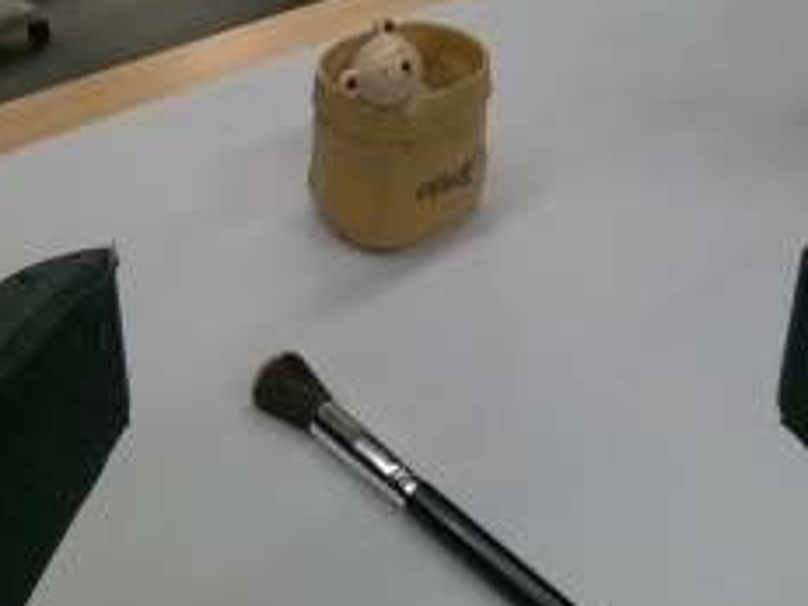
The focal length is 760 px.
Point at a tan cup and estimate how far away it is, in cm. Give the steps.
Location: (397, 152)
Opposite edges: (314, 132), (485, 139)
Size in pixels = sqrt((485 - 314)^2 + (139 - 132)^2) = 171 px
Actual size ≈ 7.6 cm
Depth = focal length * actual size / size in pixels = 760 * 7.6 / 171 = 33.8 cm
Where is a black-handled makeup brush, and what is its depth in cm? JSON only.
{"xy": [421, 495], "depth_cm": 24.8}
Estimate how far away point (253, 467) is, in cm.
26.9
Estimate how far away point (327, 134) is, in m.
0.329
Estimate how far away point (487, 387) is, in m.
0.293
